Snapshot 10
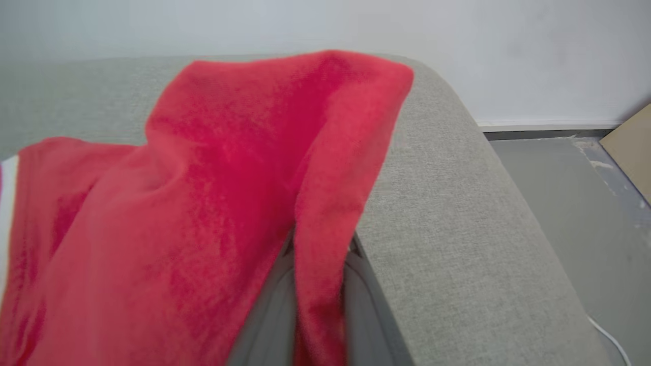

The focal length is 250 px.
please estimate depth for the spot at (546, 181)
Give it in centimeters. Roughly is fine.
75cm
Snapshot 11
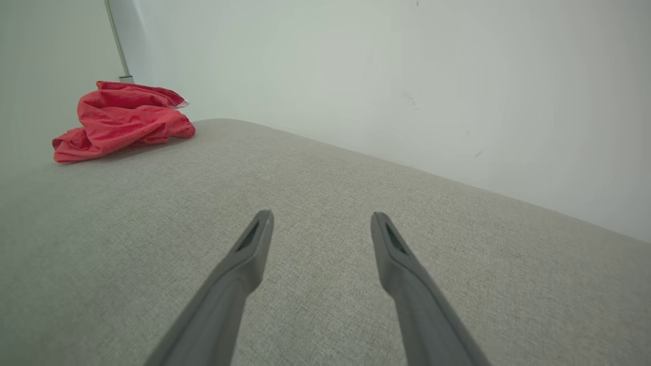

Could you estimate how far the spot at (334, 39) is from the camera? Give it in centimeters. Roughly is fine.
56cm
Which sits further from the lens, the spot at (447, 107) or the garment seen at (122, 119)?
The spot at (447, 107)
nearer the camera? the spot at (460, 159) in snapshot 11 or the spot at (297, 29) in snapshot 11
The spot at (460, 159) in snapshot 11
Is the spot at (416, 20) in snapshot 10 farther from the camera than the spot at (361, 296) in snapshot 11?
Yes
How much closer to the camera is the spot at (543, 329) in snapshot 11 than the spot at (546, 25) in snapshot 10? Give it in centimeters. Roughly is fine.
28cm
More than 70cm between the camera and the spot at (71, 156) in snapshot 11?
No
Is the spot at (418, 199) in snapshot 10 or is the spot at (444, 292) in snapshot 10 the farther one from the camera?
The spot at (418, 199) in snapshot 10
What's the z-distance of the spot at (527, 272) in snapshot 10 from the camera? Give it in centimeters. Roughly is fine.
19cm
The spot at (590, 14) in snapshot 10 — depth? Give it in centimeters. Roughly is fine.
44cm
